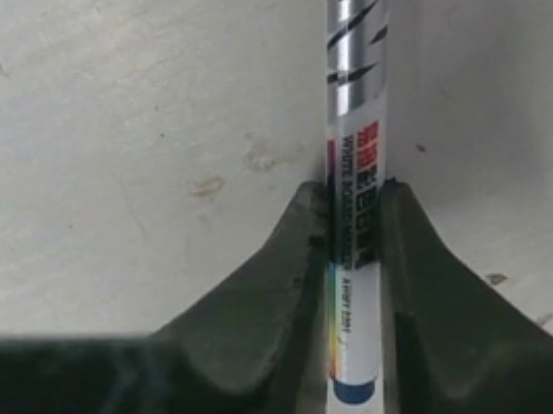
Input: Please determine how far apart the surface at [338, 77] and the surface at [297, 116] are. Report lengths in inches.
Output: 0.6 inches
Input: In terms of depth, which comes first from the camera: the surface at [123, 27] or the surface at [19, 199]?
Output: The surface at [123, 27]
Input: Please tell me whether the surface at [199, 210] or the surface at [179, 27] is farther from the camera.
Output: The surface at [199, 210]
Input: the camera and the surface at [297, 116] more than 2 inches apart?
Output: Yes
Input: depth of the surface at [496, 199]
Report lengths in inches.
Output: 5.9 inches
